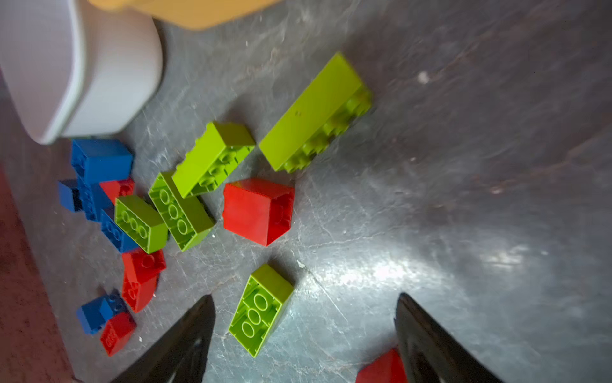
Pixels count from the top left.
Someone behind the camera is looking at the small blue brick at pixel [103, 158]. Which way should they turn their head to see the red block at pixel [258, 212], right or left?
right

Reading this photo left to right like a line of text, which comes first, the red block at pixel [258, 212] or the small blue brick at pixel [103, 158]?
the small blue brick

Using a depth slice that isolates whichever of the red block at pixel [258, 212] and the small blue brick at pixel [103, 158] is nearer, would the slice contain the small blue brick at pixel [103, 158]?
no

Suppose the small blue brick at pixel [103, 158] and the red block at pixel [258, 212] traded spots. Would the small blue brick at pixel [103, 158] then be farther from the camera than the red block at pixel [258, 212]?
no

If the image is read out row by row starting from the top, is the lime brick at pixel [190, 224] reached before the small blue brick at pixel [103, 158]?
no

